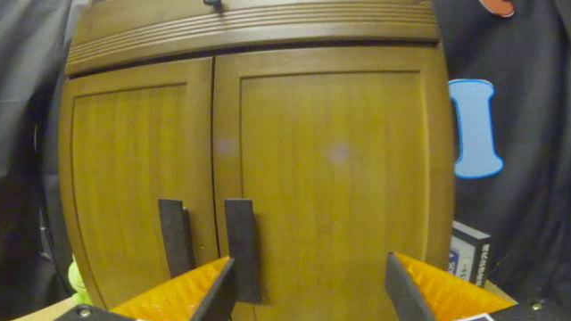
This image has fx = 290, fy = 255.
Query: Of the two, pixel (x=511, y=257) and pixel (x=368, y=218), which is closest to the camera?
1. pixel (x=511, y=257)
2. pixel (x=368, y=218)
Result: 2
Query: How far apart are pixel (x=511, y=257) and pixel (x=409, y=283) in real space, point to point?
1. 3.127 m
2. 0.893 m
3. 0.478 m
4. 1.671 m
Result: 2
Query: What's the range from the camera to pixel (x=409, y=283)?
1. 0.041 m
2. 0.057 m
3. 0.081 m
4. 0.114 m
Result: 4
